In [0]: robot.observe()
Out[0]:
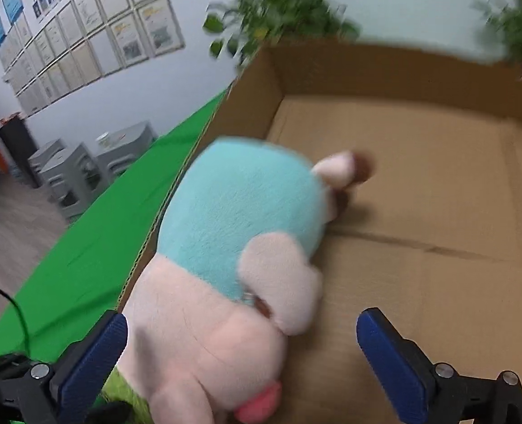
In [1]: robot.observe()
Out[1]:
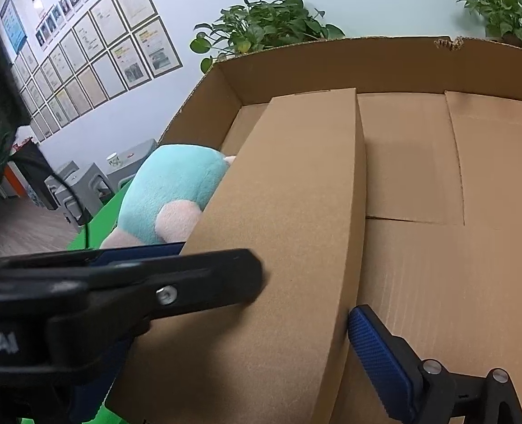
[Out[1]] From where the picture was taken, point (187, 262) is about 87 mm away.
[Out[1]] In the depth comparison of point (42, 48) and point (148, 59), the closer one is point (148, 59).
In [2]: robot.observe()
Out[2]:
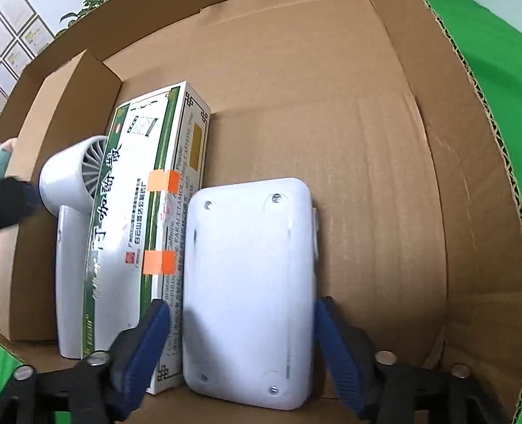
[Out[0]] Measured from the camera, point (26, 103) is 2156 mm away.
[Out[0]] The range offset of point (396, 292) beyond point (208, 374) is 49 mm.
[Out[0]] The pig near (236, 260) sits 112 mm from the camera.
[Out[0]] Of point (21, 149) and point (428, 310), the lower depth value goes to point (428, 310).
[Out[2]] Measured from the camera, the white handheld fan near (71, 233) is 170 mm away.
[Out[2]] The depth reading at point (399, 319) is 111 mm.
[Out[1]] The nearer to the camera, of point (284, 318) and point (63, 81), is point (284, 318).
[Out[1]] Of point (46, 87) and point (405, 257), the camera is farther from point (46, 87).
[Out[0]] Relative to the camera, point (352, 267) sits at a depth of 157 mm.
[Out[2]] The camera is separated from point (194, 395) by 119 mm.
